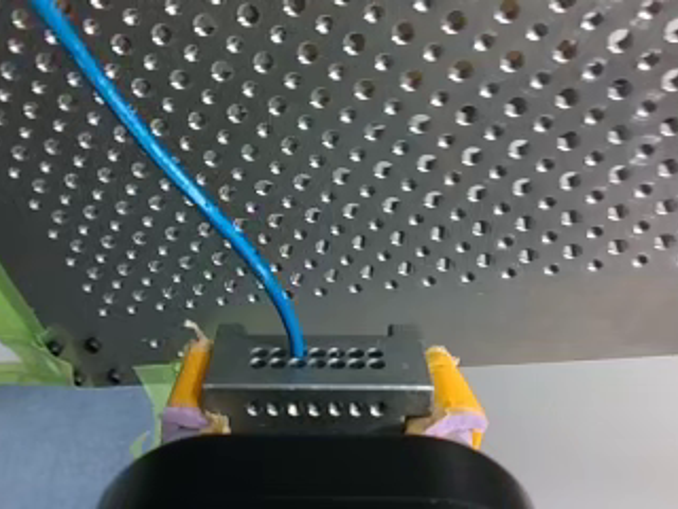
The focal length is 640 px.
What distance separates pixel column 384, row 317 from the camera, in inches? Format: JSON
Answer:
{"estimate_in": 14.1}
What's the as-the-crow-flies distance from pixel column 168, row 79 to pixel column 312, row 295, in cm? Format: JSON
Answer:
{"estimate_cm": 13.7}
